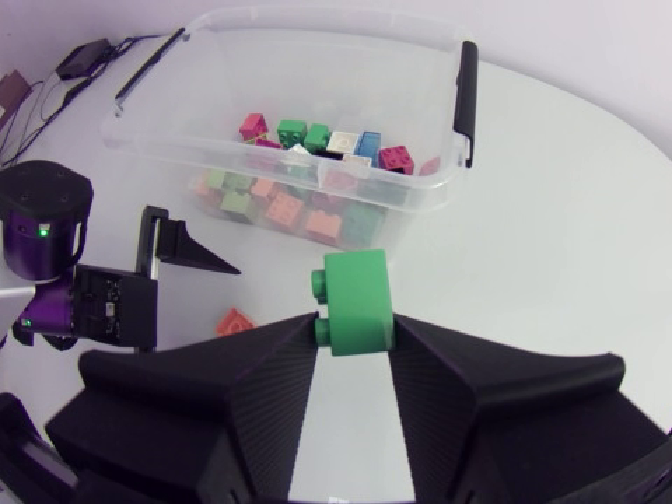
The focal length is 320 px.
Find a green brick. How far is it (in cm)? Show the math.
Position in the image: (357, 303)
Opposite edges: (348, 253), (356, 354)
Apparent size = √((356 − 348)² + (354 − 253)²) = 101 px
True size ≈ 3.3 cm
Depth = focal length × true size ÷ apparent size = 320 × 3.3 ÷ 101 = 10.5 cm
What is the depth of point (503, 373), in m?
0.05
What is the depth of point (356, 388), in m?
0.27
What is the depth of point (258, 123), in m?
0.37
